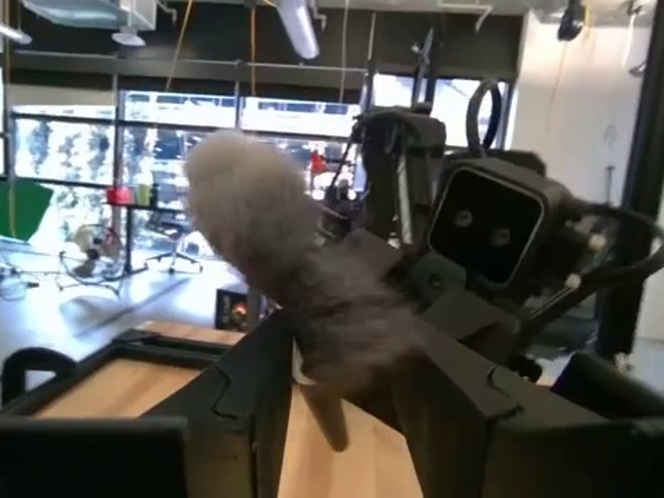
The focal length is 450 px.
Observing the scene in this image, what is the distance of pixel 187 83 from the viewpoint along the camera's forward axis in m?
4.240

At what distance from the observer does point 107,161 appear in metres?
4.232

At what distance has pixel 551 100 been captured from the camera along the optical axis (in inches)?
148.67

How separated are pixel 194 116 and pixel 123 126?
2.345 ft

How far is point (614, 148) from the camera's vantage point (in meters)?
3.689

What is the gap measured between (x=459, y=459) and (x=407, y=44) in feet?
14.389

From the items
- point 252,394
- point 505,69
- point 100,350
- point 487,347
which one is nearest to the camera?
point 252,394

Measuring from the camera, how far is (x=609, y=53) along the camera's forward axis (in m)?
3.714

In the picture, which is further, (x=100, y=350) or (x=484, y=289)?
(x=100, y=350)

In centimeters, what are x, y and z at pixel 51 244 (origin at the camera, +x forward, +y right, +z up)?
(407.0, -266.8, 4.7)

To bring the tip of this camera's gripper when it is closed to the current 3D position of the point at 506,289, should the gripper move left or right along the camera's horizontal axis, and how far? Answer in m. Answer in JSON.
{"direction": "right", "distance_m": 0.069}

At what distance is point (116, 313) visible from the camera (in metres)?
3.256

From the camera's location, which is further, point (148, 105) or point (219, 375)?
point (148, 105)

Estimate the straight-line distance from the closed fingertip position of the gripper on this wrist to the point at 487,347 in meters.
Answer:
0.086

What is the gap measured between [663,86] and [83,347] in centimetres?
290.4

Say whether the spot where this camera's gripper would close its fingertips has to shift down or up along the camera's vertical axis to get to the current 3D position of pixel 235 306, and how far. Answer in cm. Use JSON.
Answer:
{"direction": "down", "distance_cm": 29.8}

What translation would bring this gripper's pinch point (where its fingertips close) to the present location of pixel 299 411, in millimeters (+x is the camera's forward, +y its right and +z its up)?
(482, -47, -196)

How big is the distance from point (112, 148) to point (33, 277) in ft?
4.655

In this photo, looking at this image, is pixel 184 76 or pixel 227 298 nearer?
pixel 227 298

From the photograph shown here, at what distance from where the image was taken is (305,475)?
0.461 meters

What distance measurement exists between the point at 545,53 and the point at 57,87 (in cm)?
453.2

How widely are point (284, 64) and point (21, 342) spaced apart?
3.115 meters

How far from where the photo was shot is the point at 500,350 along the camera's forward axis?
174 mm

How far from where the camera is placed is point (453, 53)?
4.022 metres

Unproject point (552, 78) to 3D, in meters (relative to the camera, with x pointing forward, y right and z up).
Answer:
(3.780, 1.798, 1.398)

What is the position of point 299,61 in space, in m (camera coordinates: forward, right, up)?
(4.123, -0.305, 1.727)

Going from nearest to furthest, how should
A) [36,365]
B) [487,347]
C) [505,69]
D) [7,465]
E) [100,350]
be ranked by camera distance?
1. [7,465]
2. [487,347]
3. [36,365]
4. [100,350]
5. [505,69]
